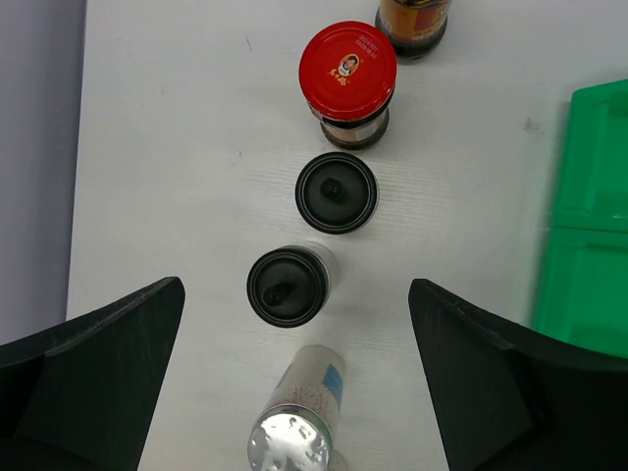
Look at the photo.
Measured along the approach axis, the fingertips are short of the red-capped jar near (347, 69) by 0.168 metres.
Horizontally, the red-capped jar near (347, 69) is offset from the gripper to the right.
